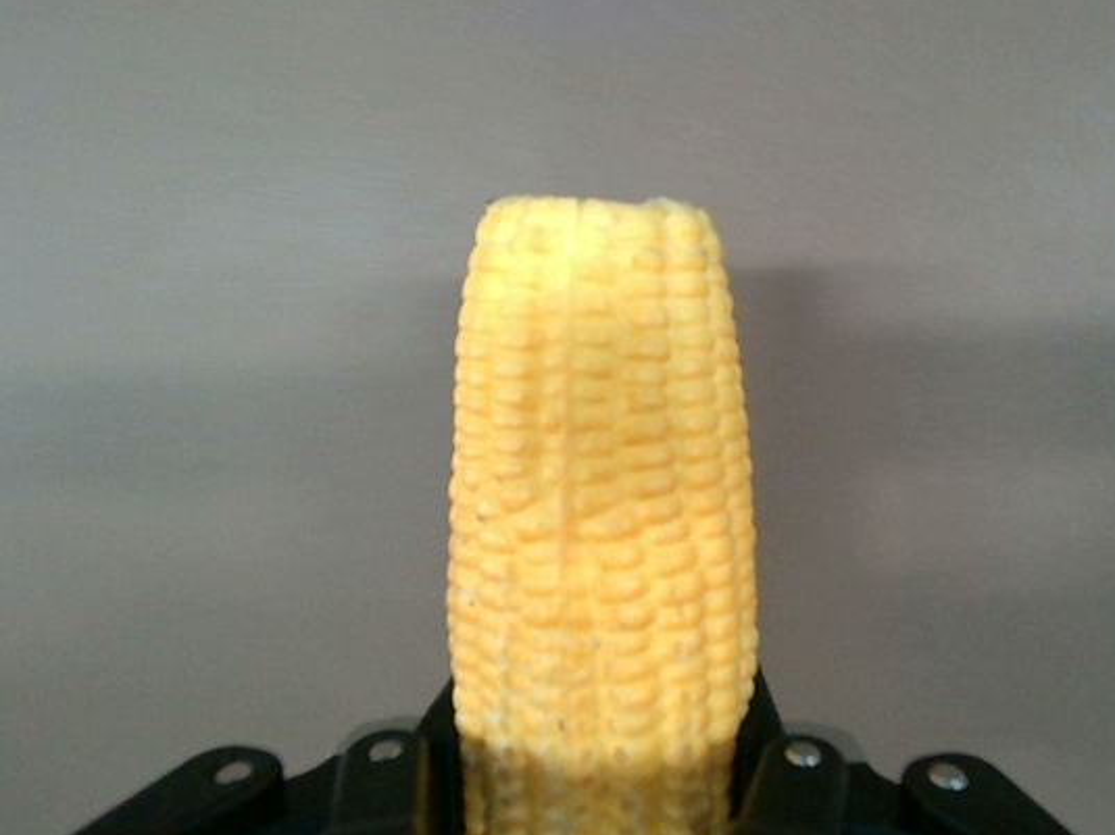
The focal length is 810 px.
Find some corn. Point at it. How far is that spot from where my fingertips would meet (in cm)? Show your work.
Where the fingertips would meet: pixel (619, 686), depth ≈ 16.4 cm
Corn: pixel (605, 638), depth ≈ 11.6 cm
Ahead = object depth - fingertip depth = 11.6 - 16.4 = -4.8 cm
Right of the fingertips ≈ 0.1 cm
Down from the fingertips ≈ -2.4 cm
Distance = sqrt(ahead^2 + right^2 + down^2) = sqrt((-4.8)^2 + 0.1^2 + (-2.4)^2) = 5.4 cm
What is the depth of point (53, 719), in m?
0.23
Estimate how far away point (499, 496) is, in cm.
11.6
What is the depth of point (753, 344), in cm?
19.3
